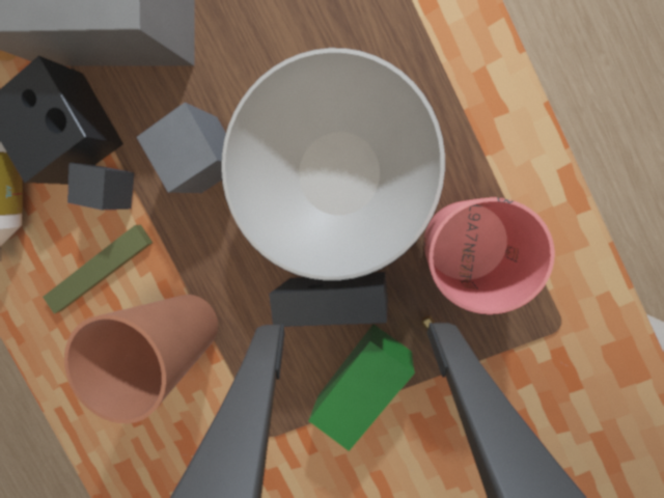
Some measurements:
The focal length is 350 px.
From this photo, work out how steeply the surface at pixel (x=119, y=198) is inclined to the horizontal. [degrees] About 90 degrees.
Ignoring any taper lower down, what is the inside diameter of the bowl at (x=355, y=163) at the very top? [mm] About 153 mm.
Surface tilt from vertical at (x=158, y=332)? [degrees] About 7 degrees.
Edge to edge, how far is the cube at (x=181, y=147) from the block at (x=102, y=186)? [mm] About 50 mm.
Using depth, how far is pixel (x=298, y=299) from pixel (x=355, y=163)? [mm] About 121 mm.
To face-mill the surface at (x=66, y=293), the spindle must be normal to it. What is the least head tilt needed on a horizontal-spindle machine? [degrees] About 90 degrees.
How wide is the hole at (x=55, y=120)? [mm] About 21 mm.
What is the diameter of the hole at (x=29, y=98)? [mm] About 15 mm.
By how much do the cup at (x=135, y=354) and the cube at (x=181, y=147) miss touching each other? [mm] About 93 mm.
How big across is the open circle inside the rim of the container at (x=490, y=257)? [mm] About 69 mm.
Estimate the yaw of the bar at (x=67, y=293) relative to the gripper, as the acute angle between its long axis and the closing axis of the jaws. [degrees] About 34 degrees.
